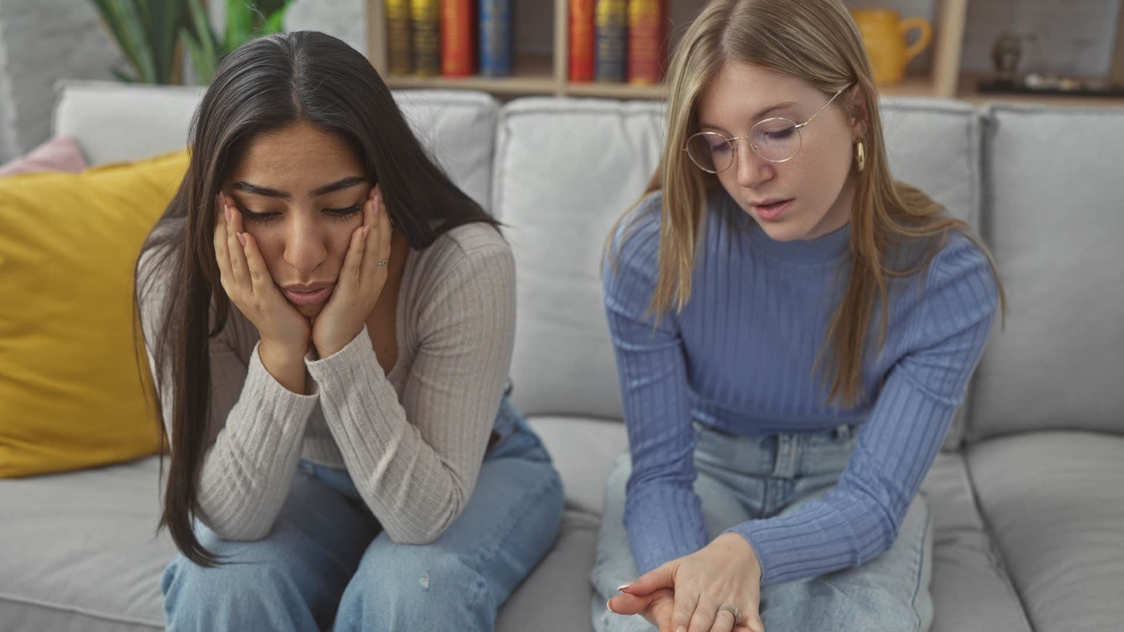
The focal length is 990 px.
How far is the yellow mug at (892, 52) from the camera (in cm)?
222.9
